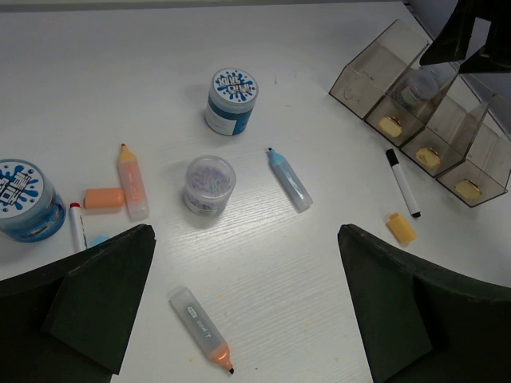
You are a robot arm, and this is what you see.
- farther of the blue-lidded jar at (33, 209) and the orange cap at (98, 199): the orange cap
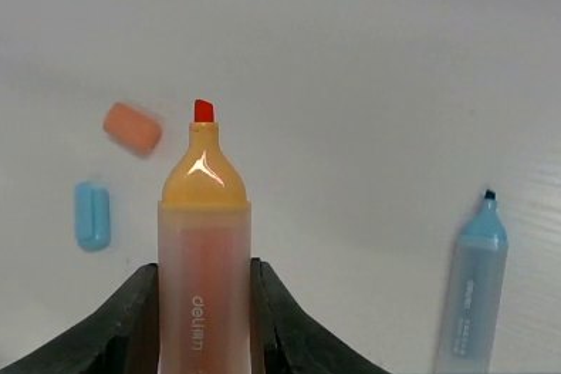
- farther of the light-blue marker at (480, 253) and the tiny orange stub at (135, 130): the tiny orange stub
